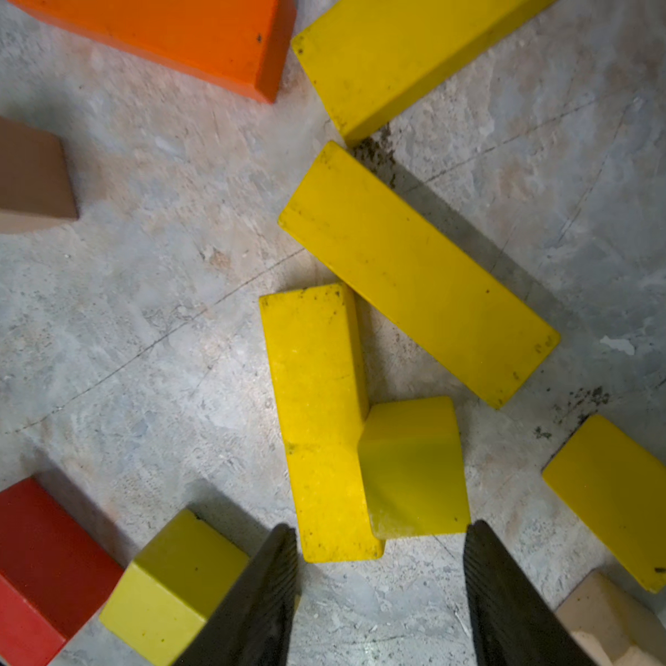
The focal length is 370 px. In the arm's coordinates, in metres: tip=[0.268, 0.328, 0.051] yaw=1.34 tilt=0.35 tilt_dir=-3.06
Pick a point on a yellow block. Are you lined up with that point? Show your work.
Yellow block: pixel (634, 503)
Spot straight below the gripper: (377, 502)
Gap right in the image ≈ 0.077 m
Gap up in the image ≈ 0.000 m
Image right, in the arm's axes = (cos(yaw), sin(yaw)) = (cos(1.34), sin(1.34)) = (0.229, 0.973)
Image up, in the arm's axes = (-sin(yaw), cos(yaw)) = (-0.973, 0.229)
Move = gap right × image right + gap up × image up = 0.077 × (0.229, 0.973) + 0.000 × (-0.973, 0.229) = (0.018, 0.075) m
Goal = tip + move = (0.268, 0.328) + (0.018, 0.075) = (0.286, 0.403) m
Length of the move = √(0.018² + 0.075²) = 0.077 m
Lined up (within 0.02 m)? 0.077 ≥ 0.02, so no
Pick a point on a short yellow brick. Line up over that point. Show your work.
Short yellow brick: pixel (408, 445)
Spot straight below the gripper: (377, 502)
Gap right in the image ≈ 0.009 m
Gap up in the image ≈ 0.018 m
Image right, in the arm's axes = (cos(yaw), sin(yaw)) = (cos(1.34), sin(1.34)) = (0.229, 0.973)
Image up, in the arm's axes = (-sin(yaw), cos(yaw)) = (-0.973, 0.229)
Move = gap right × image right + gap up × image up = 0.009 × (0.229, 0.973) + 0.018 × (-0.973, 0.229) = (-0.015, 0.013) m
Goal = tip + move = (0.268, 0.328) + (-0.015, 0.013) = (0.253, 0.341) m
Length of the move = √((-0.015)² + 0.013²) = 0.01985 m
Already lined up (within 0.02 m)? 0.01985 < 0.02, so yes
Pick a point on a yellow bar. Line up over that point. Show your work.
Yellow bar: pixel (346, 216)
Spot straight below the gripper: (377, 502)
Gap right in the image ≈ -0.011 m
Gap up in the image ≈ 0.079 m
Image right, in the arm's axes = (cos(yaw), sin(yaw)) = (cos(1.34), sin(1.34)) = (0.229, 0.973)
Image up, in the arm's axes = (-sin(yaw), cos(yaw)) = (-0.973, 0.229)
Move = gap right × image right + gap up × image up = -0.011 × (0.229, 0.973) + 0.079 × (-0.973, 0.229) = (-0.079, 0.007) m
Goal = tip + move = (0.268, 0.328) + (-0.079, 0.007) = (0.189, 0.335) m
Length of the move = √((-0.079)² + 0.007²) = 0.079 m
Already lined up (within 0.02 m)? 0.079 ≥ 0.02, so no
